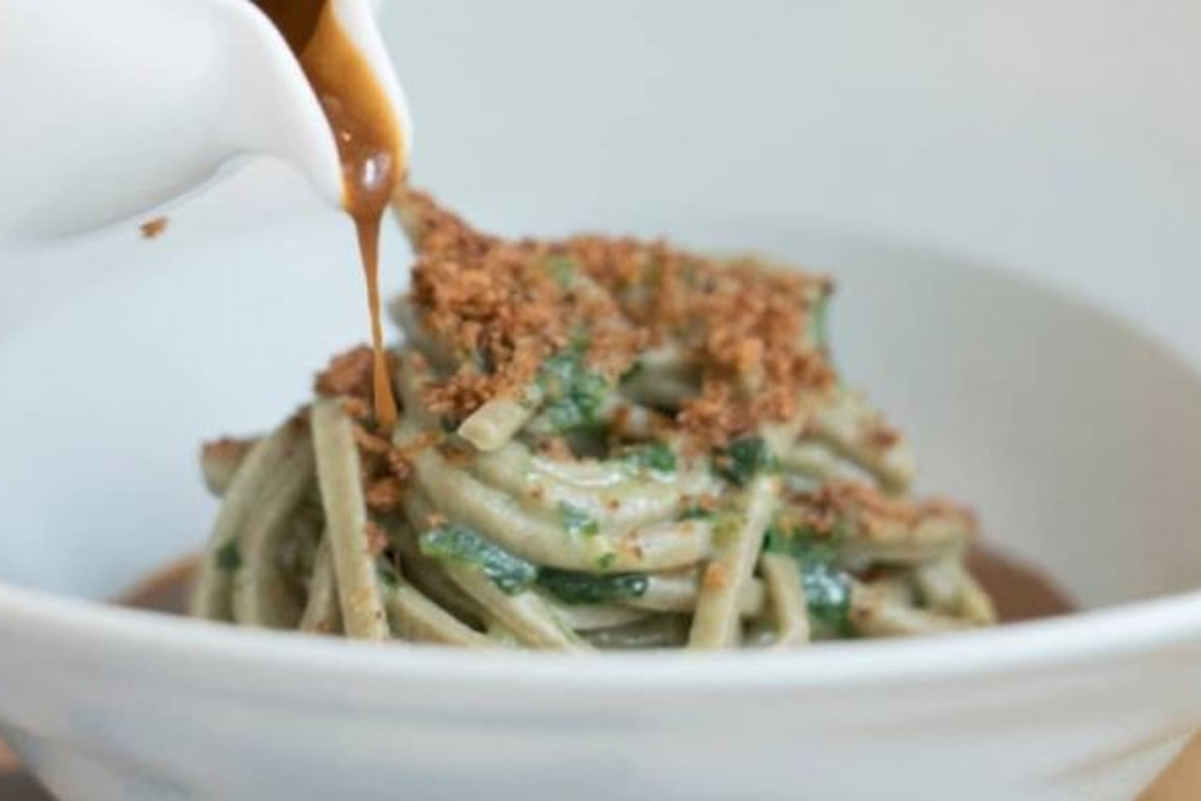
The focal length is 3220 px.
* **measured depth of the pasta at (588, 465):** 34 cm.
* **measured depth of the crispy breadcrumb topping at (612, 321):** 36 cm.
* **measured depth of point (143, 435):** 40 cm.
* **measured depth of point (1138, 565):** 39 cm.
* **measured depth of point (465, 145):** 42 cm.
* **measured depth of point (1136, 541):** 39 cm.
